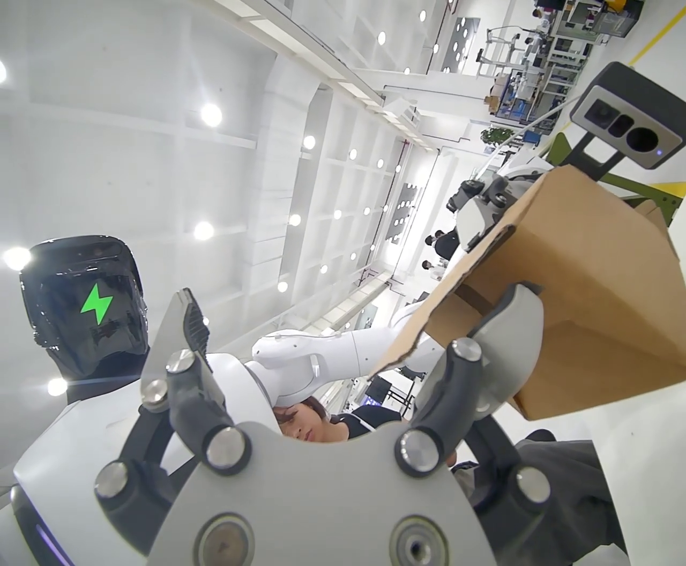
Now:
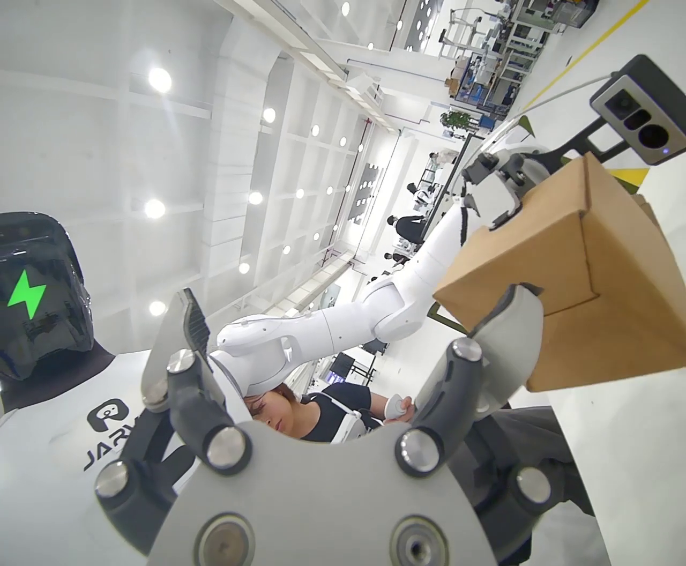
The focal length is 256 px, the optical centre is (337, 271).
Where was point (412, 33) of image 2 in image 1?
[449, 55]
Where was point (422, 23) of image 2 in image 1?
[459, 45]
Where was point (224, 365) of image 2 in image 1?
[257, 375]
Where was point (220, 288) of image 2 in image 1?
[259, 305]
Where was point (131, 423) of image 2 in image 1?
hidden
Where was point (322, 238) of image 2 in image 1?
[359, 258]
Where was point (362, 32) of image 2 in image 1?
[398, 58]
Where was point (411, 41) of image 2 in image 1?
[448, 62]
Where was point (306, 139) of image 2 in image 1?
[344, 162]
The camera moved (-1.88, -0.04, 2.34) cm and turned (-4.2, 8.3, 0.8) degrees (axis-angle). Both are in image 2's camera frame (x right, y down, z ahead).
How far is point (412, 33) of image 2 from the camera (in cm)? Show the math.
In image 1: (449, 55)
Lens distortion: too large to triangulate
Estimated depth ≈ 486.4 cm
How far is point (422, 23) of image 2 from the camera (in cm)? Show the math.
In image 1: (459, 45)
Lens distortion: too large to triangulate
Estimated depth ≈ 472.1 cm
